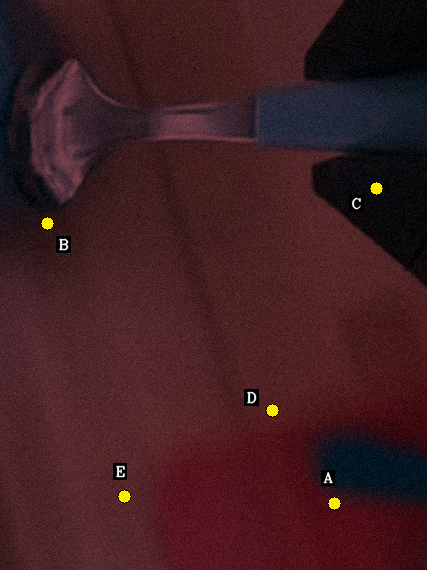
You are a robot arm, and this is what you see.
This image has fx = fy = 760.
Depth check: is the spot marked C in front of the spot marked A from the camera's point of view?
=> Yes.
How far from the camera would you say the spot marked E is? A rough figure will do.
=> The distance from the camera to the spot marked E is 29 cm.
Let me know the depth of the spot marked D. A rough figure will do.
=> The spot marked D sits 26 cm from the camera.
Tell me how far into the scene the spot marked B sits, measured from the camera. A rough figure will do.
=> The distance from the camera to the spot marked B is 30 cm.
